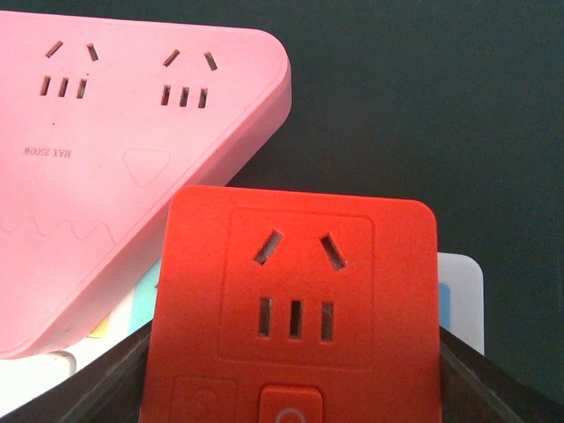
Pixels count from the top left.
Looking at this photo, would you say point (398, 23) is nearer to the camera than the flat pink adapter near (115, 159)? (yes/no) No.
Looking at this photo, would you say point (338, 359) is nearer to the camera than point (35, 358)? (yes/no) Yes.
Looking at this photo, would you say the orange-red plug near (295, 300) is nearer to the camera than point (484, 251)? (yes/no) Yes.
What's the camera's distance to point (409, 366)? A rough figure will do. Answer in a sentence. It's 0.07 m away.
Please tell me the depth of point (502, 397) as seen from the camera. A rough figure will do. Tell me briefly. Close to 0.06 m.
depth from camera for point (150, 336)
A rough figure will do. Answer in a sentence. That's 0.08 m.
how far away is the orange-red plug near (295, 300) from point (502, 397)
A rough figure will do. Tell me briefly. About 0.04 m, straight-line.
